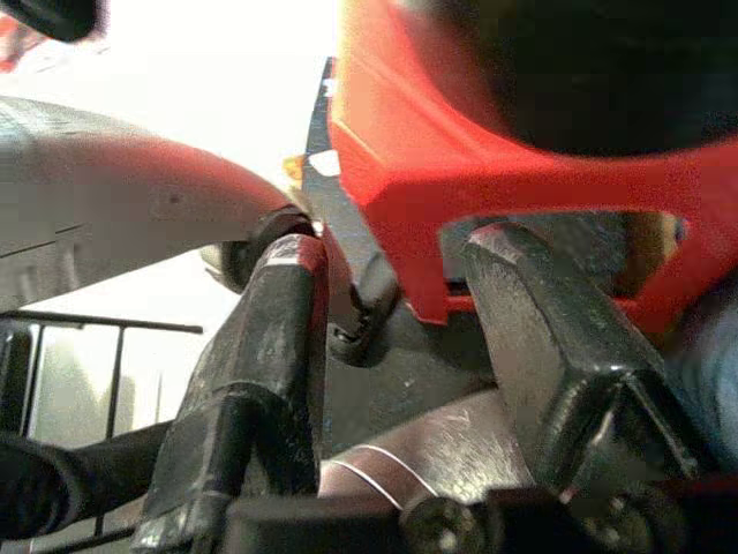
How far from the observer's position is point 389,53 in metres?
0.29

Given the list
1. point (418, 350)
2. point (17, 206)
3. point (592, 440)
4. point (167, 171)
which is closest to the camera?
point (592, 440)

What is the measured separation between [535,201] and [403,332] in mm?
473

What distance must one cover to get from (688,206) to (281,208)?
0.27 m

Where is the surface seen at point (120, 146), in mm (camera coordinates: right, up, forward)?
(-125, 60, 233)

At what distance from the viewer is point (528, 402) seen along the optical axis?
0.07 m

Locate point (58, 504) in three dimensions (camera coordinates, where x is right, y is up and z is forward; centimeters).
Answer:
(-37.7, -29.0, 56.0)

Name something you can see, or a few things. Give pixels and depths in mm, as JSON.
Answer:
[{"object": "red stand", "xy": [461, 196], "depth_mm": 265}]

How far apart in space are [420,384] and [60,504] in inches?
18.98

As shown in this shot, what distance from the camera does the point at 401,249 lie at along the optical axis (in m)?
0.35

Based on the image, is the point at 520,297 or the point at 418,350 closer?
the point at 520,297

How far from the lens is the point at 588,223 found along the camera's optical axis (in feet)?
2.16

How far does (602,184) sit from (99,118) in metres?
0.26

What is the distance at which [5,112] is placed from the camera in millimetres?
196

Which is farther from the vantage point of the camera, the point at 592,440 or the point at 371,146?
the point at 371,146

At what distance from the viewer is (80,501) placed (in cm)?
57.8

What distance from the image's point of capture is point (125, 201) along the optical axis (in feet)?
0.77

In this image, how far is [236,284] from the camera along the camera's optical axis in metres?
0.36
